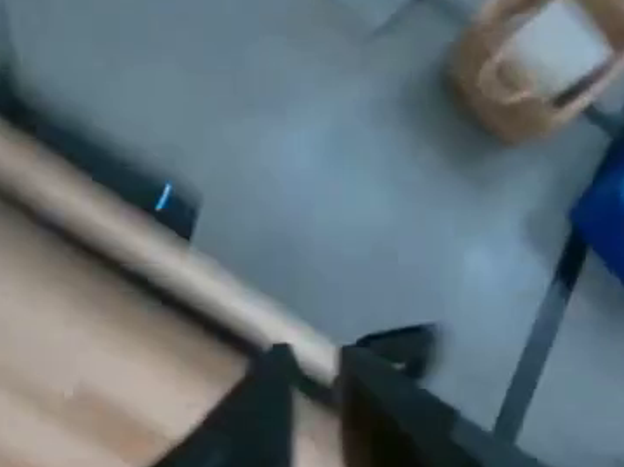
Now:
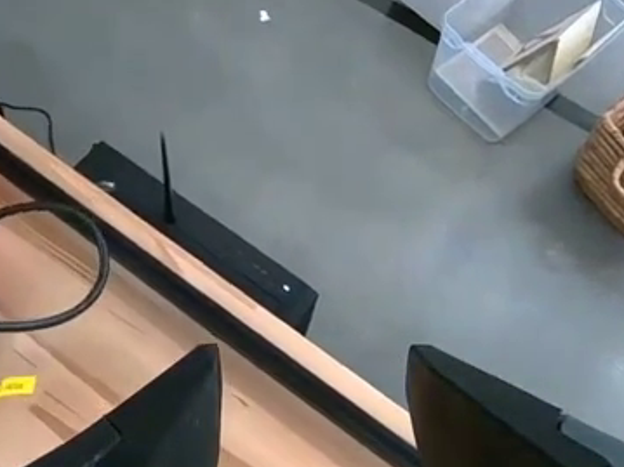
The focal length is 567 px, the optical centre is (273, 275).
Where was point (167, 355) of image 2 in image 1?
[32, 299]
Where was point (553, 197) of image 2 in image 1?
[427, 92]
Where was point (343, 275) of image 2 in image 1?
[218, 175]
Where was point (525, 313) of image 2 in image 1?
[399, 211]
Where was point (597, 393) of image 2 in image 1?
[461, 285]
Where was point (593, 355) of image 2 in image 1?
[459, 249]
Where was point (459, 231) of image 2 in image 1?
[337, 127]
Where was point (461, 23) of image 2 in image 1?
out of view
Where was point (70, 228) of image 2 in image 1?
out of view
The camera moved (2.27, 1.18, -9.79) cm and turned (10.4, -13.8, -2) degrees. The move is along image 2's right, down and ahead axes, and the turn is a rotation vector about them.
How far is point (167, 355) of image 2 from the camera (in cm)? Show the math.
Same point in image 1: (32, 299)
Lens distortion: small
With the camera's turn undone = (32, 299) rotated by (-10.4, 13.8, 2) degrees = (175, 393)
Parallax in y = 393 - 355 = 38 px
Pixels from centre = 393 - 275 = 118 px
Depth = (focal length × move down - pixels from centre × move ahead) / parallax = (567 × 1.18 - 118 × (-9.79)) / 38 = (669.06 - (-1155.22)) / 38 = 1824.28 / 38 = 48.0 cm
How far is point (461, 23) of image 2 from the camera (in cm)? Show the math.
Same point in image 1: out of view, so can't triangulate
Estimated depth ≈ 163.4 cm
